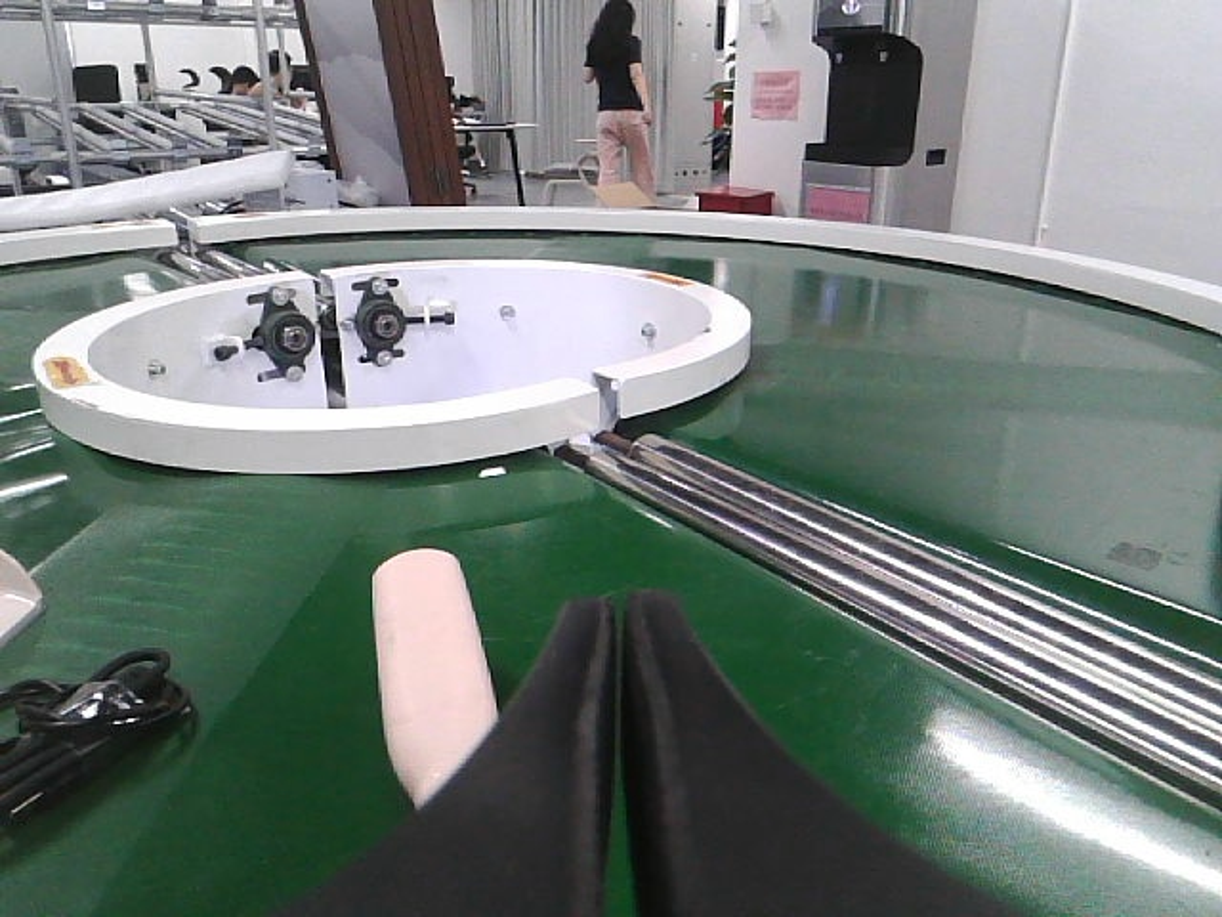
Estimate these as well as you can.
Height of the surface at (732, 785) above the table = 0.20 m.
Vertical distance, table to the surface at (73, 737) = 0.02 m.
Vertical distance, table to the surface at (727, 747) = 0.20 m.
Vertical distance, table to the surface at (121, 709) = 0.02 m.
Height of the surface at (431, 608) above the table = 0.06 m.
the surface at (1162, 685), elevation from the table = 0.00 m.
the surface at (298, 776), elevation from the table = 0.00 m.
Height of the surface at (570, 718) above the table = 0.20 m.
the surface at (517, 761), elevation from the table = 0.20 m.
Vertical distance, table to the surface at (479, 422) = 0.03 m.
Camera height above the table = 0.25 m.
